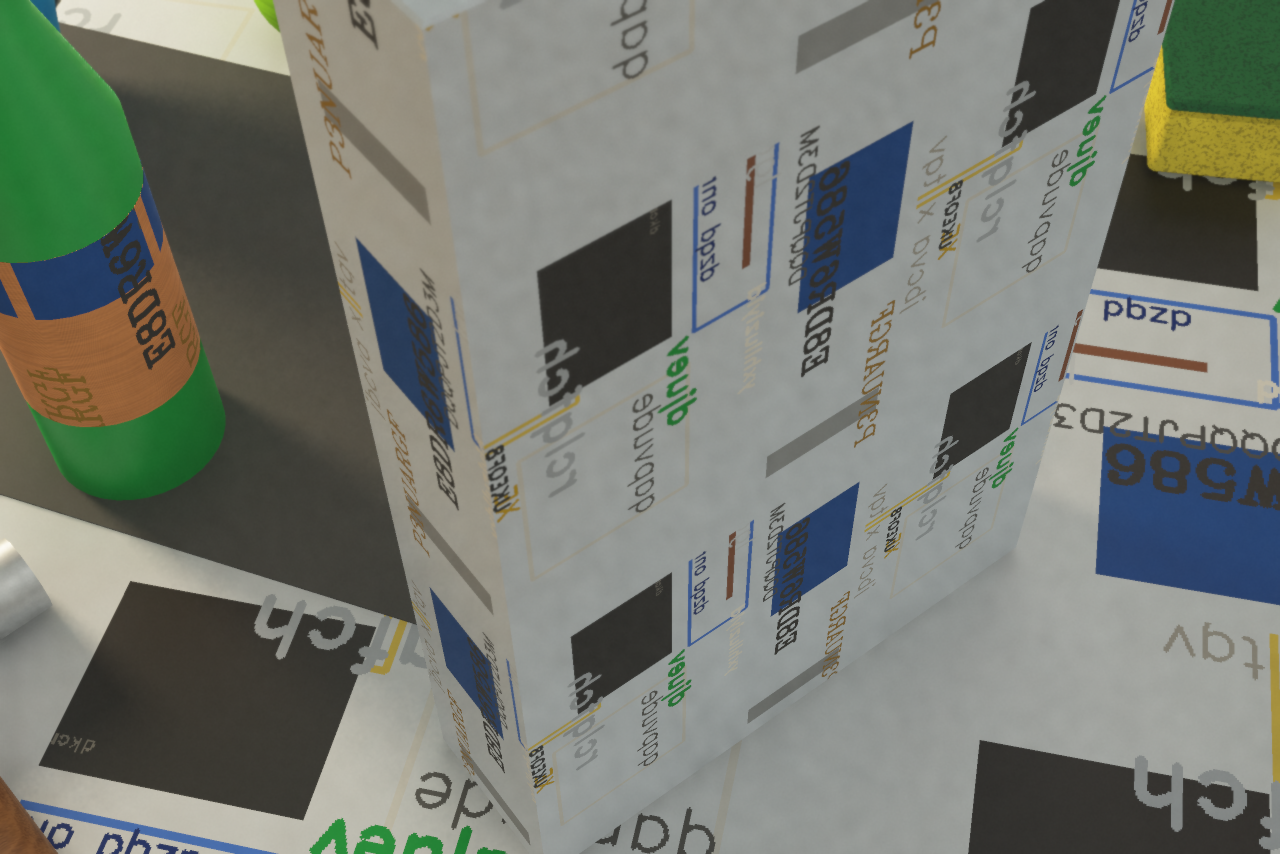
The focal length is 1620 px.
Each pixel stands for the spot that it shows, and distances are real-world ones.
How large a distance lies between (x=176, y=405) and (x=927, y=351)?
0.854ft

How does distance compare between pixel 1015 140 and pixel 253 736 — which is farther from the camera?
pixel 253 736

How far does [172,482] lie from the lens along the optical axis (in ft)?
1.819

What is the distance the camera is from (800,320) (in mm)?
354

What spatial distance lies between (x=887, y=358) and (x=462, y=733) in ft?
0.557

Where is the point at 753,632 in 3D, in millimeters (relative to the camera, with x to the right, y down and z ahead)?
(31, 57, 447)

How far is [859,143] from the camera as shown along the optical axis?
324 mm

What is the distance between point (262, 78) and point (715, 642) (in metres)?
0.379

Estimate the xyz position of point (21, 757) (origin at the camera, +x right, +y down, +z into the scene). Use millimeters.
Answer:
(-189, 101, 494)

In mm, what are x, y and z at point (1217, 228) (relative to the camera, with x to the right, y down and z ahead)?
(225, -77, 629)

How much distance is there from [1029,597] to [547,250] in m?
0.292

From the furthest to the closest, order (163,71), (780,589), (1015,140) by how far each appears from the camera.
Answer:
(163,71), (780,589), (1015,140)

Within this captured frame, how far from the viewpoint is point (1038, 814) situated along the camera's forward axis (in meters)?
0.477

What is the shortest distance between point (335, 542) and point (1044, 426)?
0.233 metres

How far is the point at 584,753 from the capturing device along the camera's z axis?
0.429 meters

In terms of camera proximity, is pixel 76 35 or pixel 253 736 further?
pixel 76 35

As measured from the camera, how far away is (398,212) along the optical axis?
284 mm

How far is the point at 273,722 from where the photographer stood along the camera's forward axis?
0.500 metres

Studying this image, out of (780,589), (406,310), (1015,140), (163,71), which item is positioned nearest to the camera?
(406,310)

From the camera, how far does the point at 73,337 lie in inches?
19.30

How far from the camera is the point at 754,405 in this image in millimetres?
366

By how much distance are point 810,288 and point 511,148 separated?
105 mm
